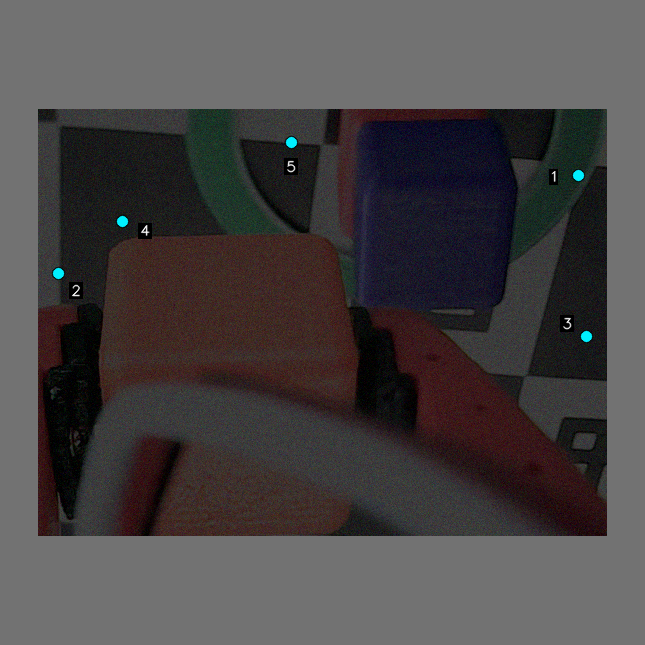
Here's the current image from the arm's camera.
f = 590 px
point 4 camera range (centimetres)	19.3
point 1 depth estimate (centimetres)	19.2
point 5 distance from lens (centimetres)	18.6
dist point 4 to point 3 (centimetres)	17.5
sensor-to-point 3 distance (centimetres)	21.8
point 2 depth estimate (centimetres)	19.9
